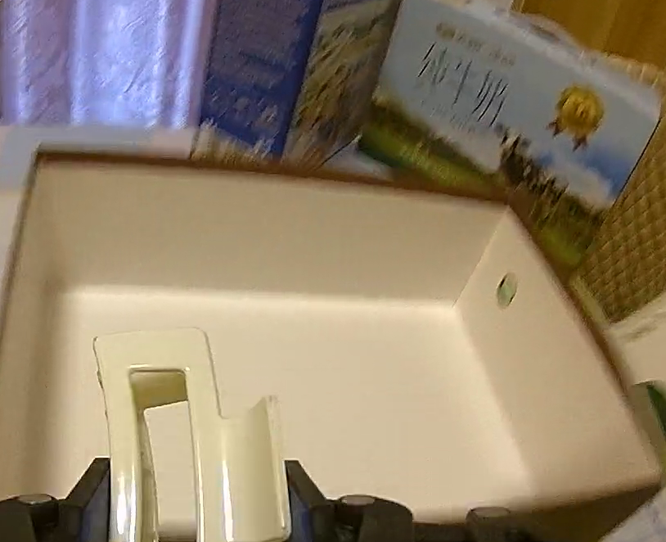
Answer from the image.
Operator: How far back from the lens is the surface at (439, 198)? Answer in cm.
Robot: About 43.5 cm
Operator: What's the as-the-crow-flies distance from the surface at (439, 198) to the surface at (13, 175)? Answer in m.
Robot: About 0.360 m
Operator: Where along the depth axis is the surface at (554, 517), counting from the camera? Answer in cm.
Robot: About 25.5 cm
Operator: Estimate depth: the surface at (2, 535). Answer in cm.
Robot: About 7.6 cm
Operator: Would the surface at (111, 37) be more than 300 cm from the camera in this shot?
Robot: No
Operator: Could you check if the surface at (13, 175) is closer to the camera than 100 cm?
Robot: Yes
